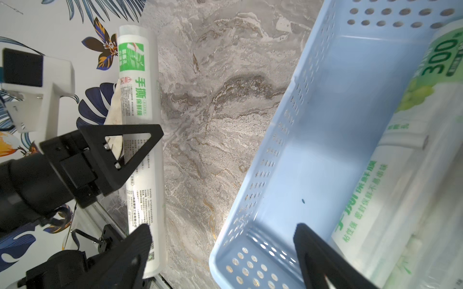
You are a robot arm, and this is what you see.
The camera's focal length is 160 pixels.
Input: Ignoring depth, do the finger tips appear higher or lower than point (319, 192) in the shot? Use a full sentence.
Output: The finger tips are lower in the shot.
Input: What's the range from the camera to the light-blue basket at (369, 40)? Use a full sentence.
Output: The scene depth at the light-blue basket at (369, 40) is 213 millimetres.
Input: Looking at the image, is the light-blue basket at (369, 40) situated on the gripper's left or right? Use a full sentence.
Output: In this image, the light-blue basket at (369, 40) sits on the gripper's right.
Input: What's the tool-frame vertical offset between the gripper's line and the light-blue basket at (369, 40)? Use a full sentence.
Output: Measured in the wrist cam image, the light-blue basket at (369, 40)'s vertical distance from the end effector's aim line is 104 millimetres up.
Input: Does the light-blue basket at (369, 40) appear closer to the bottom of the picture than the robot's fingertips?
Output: No.
